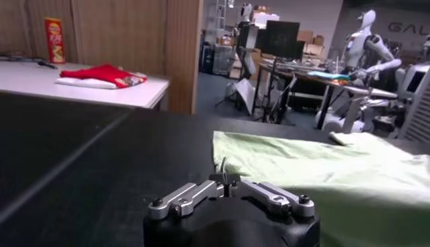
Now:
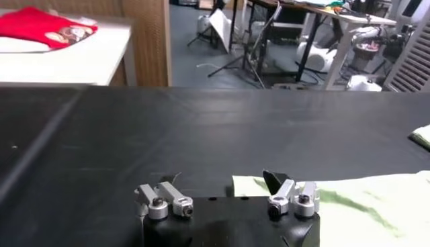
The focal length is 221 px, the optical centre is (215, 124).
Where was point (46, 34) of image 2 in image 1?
[115, 79]
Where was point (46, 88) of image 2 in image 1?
[113, 105]
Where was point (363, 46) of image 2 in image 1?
[382, 119]
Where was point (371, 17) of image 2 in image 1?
[373, 90]
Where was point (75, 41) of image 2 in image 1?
[132, 85]
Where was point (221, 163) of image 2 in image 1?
[210, 149]
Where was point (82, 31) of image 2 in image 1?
[137, 79]
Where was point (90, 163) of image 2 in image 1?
[134, 138]
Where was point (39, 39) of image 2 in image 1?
[111, 81]
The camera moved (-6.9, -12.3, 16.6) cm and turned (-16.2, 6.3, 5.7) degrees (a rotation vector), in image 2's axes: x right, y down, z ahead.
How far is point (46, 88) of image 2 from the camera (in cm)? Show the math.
In image 1: (113, 105)
Lens distortion: small
Without the rotation = (113, 105) rotated by (16.2, -6.3, -5.7) degrees = (69, 49)
Shift in y = 49 − 88 = -39 px
Pixels from centre = 49 − 124 = -75 px
Depth = (focal length × move down − pixels from centre × move ahead) ÷ shift = (221 × (-12.3) − (-75) × 16.6) ÷ (-39) = (-2718.3 − (-1245)) ÷ (-39) = -1473.3 ÷ (-39) = 37.8 cm
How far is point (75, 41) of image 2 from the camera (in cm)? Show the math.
In image 1: (132, 85)
Lens distortion: small
Without the rotation = (132, 85) rotated by (16.2, -6.3, -5.7) degrees = (86, 23)
Shift in y = 23 − 41 = -18 px
Pixels from centre = 23 − 124 = -101 px
Depth = (focal length × move down − pixels from centre × move ahead) ÷ shift = (221 × (-12.3) − (-101) × 16.6) ÷ (-18) = (-2718.3 − (-1676.6)) ÷ (-18) = -1041.7 ÷ (-18) = 57.9 cm
